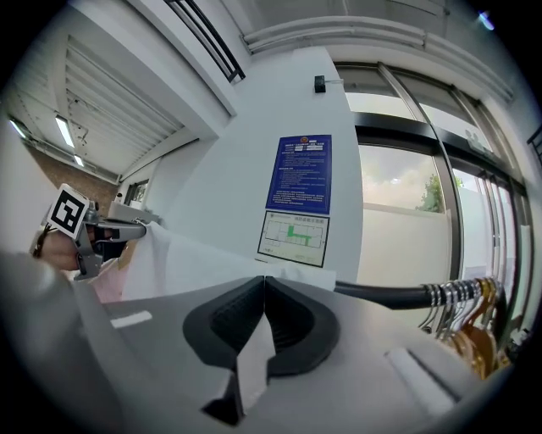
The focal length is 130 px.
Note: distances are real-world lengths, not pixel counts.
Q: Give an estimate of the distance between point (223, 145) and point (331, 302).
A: 1125 mm
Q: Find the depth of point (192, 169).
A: Somewhere near 1005 mm.
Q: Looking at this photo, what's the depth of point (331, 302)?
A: Around 63 mm.
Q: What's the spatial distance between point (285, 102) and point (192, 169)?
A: Best guess: 954 mm.
